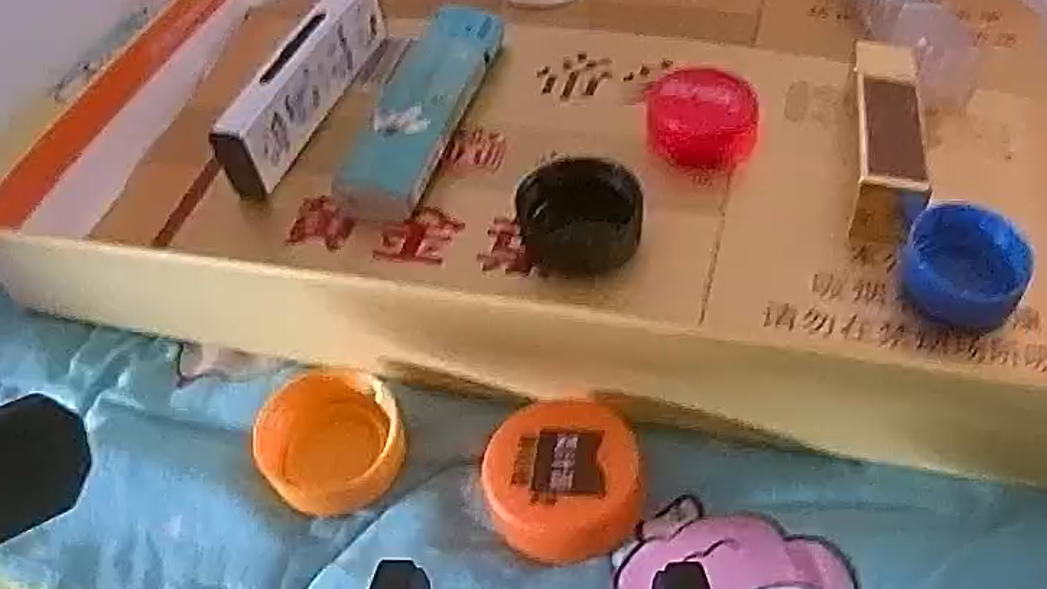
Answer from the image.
- If the red cap located at (695, 113) were slid to the printed orange cap located at (559, 465), which way would it move in the image, down or up?
- down
- Is the printed orange cap located at (559, 465) less than 4 centimeters wide from edge to edge? Answer yes or no.
- yes
- Is the red cap located at (695, 113) skinnier than 5 centimeters? Answer yes or no.
- yes
